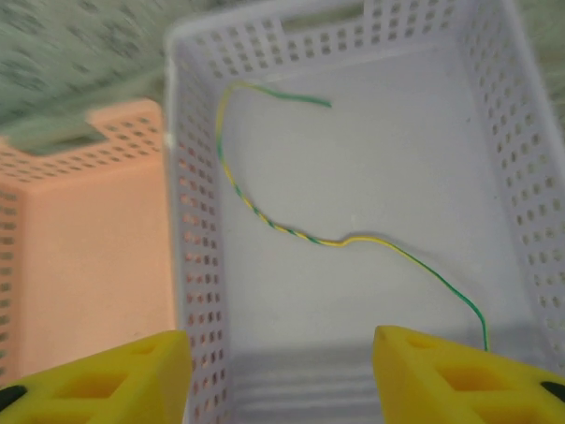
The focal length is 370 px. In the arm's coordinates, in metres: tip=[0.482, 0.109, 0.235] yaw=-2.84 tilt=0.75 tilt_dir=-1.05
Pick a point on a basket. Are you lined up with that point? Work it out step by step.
Basket: pixel (437, 154)
Where the gripper would land if it went straight down: (336, 324)
Error right in the picture ≈ 0.095 m
Error up in the picture ≈ 0.136 m
Picture right, in the arm's axes = (cos(yaw), sin(yaw)) = (cos(-2.84), sin(-2.84)) = (-0.955, -0.297)
Picture up, in the arm's axes = (-sin(yaw), cos(yaw)) = (0.297, -0.955)
Move = error right × picture right + error up × picture up = 0.095 × (-0.955, -0.297) + 0.136 × (0.297, -0.955) = (-0.050, -0.158) m
Goal = tip + move = (0.482, 0.109) + (-0.050, -0.158) = (0.432, -0.049) m
Distance to move = √((-0.050)² + (-0.158)²) = 0.166 m
Lined up (within 0.02 m)? 0.166 ≥ 0.02, so no
